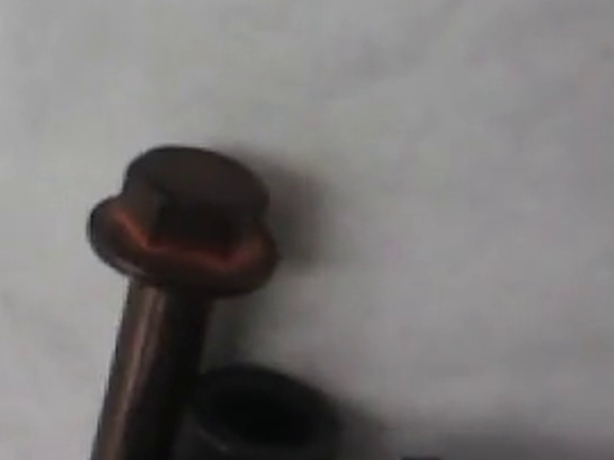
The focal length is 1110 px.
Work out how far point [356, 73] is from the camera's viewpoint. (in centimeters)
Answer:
12.3 centimeters
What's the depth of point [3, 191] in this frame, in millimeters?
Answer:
139 millimeters
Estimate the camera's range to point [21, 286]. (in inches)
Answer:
5.6 inches
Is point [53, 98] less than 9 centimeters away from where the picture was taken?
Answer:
no
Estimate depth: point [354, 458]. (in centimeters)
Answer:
13.3 centimeters
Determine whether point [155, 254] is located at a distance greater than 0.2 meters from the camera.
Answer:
no
